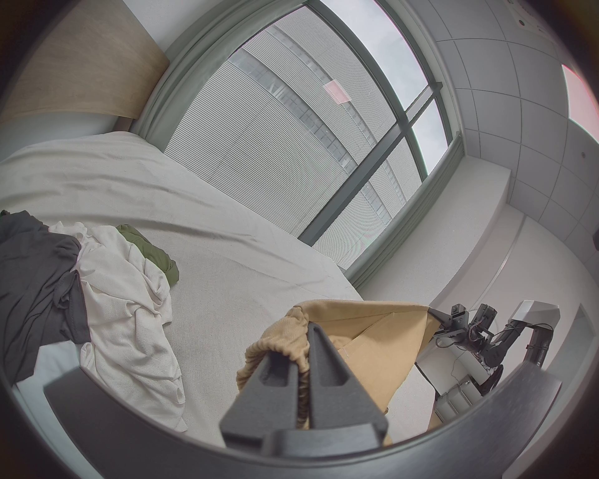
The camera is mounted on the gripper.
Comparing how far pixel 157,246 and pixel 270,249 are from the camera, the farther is pixel 270,249.
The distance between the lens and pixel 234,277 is 421 mm.
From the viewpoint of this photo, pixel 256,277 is 500 mm away.
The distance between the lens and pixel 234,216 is 783 mm.
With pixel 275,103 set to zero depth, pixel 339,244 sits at 771 mm.
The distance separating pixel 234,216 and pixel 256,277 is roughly 419 mm.
